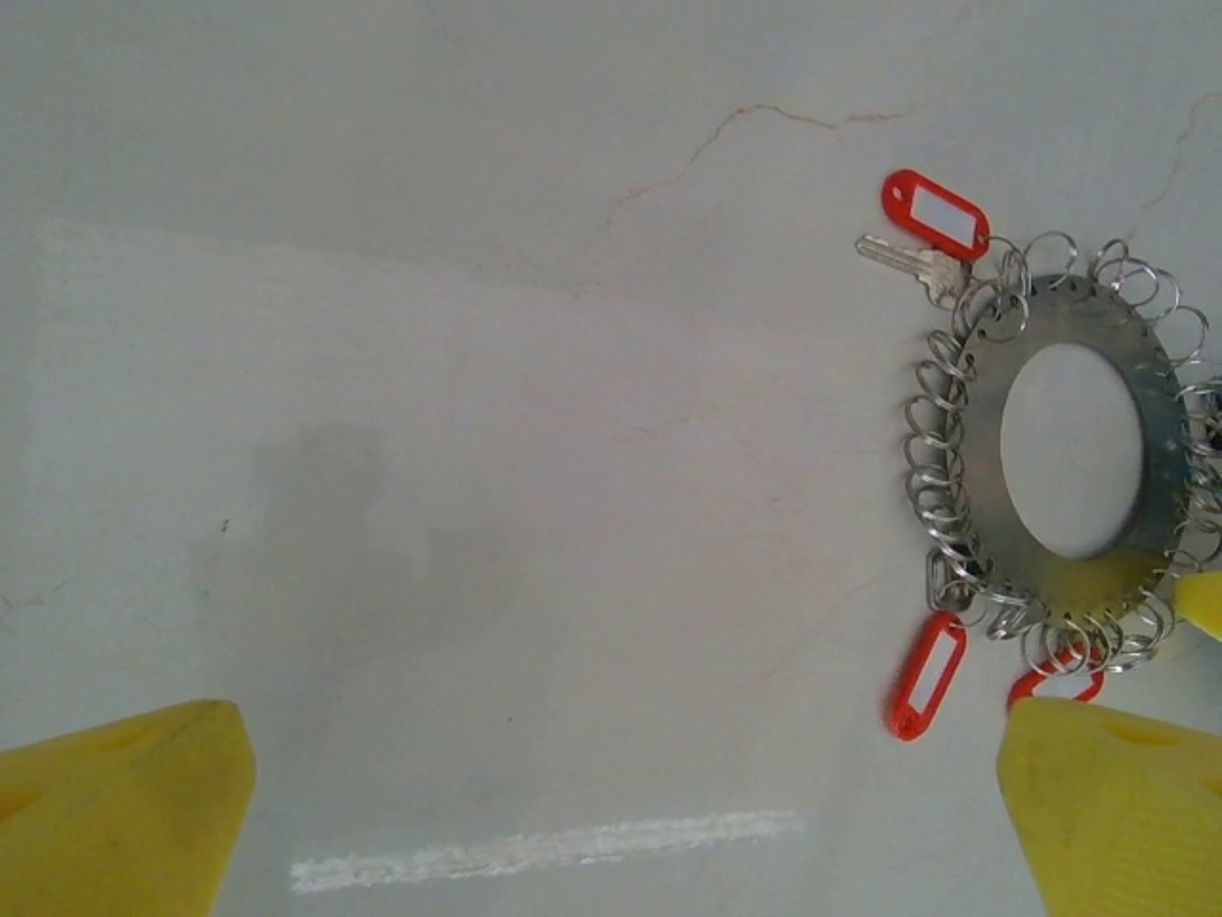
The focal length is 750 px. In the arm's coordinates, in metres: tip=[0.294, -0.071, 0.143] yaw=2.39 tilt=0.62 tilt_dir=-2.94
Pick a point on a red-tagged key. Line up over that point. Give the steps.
Red-tagged key: pixel (919, 205)
Going straight down, the gripper lands at: (455, 602)
Error right in the picture ≈ 0.166 m
Error up in the picture ≈ 0.131 m
Picture right, in the arm's axes = (cos(yaw), sin(yaw)) = (cos(2.39), sin(2.39)) = (-0.731, 0.683)
Picture up, in the arm's axes = (-sin(yaw), cos(yaw)) = (-0.683, -0.731)
Move = error right * picture right + error up * picture up = 0.166 * (-0.731, 0.683) + 0.131 * (-0.683, -0.731) = (-0.211, 0.018) m
Target = tip + move = (0.294, -0.071) + (-0.211, 0.018) = (0.083, -0.053) m
Distance to move = sqrt((-0.211)^2 + 0.018^2) = 0.212 m
Lined up to begin with (within 0.02 m)? 0.212 >= 0.02, so no
